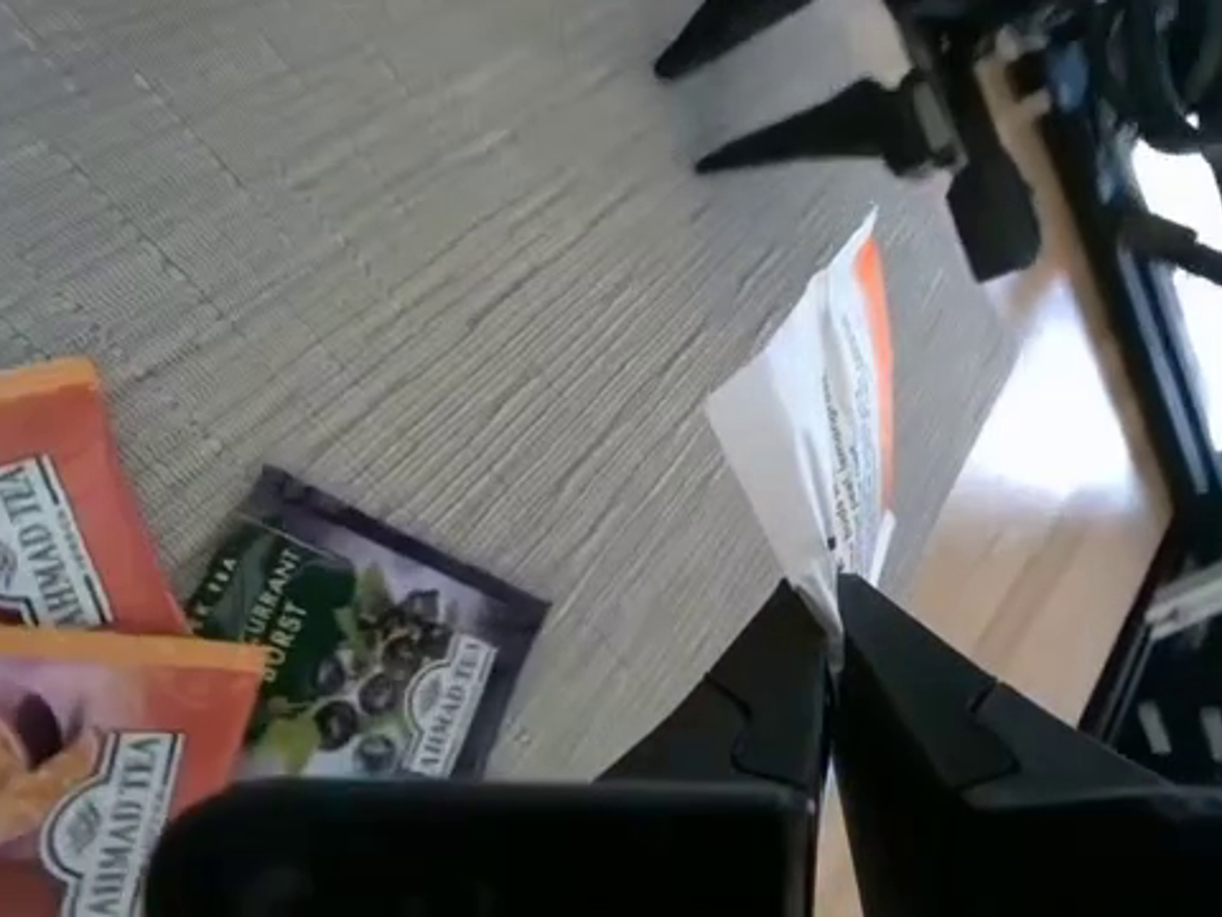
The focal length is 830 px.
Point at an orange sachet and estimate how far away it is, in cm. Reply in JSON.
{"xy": [24, 543], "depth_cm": 15.0}
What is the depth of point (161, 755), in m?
0.156
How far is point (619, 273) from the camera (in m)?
0.259
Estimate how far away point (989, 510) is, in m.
0.397
